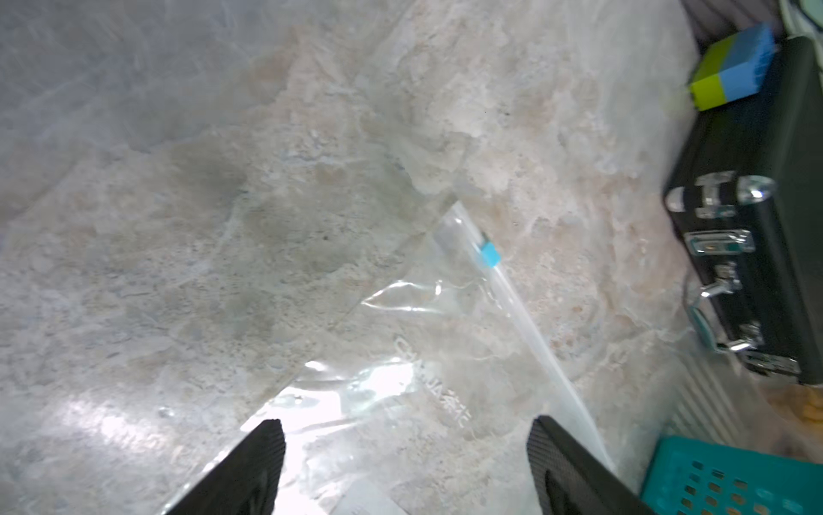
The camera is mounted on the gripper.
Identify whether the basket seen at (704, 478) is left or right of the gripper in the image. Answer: right
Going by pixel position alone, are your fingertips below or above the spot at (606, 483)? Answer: above
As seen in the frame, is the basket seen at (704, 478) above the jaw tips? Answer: no
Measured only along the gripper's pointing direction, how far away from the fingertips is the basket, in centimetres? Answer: ~7.8 cm
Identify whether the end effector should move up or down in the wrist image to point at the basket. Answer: down
